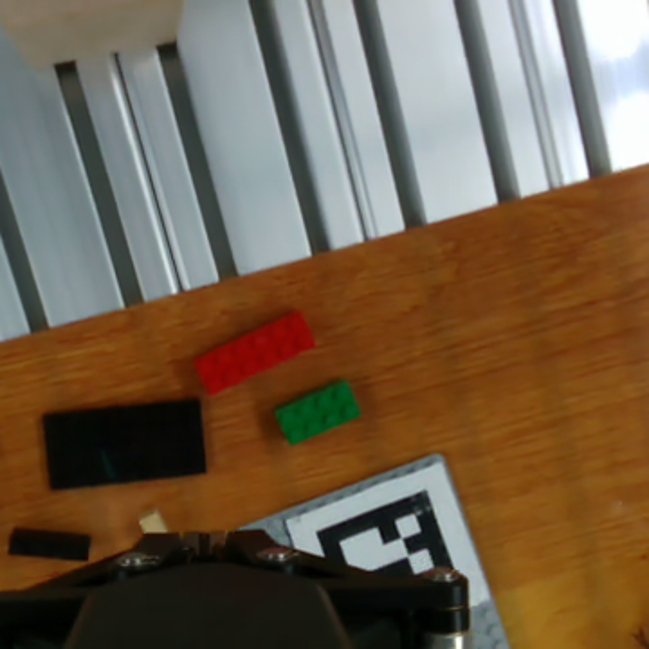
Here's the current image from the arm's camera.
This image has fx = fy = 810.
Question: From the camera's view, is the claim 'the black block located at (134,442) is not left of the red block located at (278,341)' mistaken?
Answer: yes

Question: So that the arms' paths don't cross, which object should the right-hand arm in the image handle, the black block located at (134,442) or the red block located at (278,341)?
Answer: the red block

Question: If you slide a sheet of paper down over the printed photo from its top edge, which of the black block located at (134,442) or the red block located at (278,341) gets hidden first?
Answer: the red block

